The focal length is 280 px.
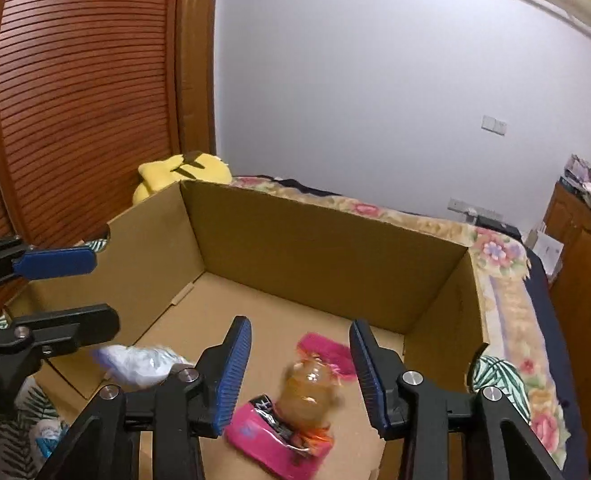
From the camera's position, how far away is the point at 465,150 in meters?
1.439

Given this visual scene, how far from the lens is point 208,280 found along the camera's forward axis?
331mm

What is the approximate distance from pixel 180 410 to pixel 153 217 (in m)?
0.240

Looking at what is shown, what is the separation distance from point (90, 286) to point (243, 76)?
6.378 ft

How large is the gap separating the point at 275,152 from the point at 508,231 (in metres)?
1.729

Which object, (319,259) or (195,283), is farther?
(195,283)

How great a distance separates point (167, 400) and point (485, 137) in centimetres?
188.7

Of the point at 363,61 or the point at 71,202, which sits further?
the point at 363,61

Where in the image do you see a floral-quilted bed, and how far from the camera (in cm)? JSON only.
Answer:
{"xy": [515, 287], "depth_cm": 71.2}

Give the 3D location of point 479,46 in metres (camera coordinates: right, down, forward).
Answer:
(1.064, -1.160, 1.046)

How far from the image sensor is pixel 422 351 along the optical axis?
0.207 metres

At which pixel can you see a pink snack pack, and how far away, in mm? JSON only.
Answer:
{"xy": [281, 444], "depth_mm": 157}

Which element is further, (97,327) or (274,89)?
(274,89)

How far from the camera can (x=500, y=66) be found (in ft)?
3.444

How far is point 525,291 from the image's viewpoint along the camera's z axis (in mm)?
693

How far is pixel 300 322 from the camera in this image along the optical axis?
285 millimetres

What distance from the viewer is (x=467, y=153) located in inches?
56.72

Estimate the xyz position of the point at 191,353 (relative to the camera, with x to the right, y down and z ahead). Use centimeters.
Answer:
(-10.2, 11.1, 24.2)

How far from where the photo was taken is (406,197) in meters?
1.770
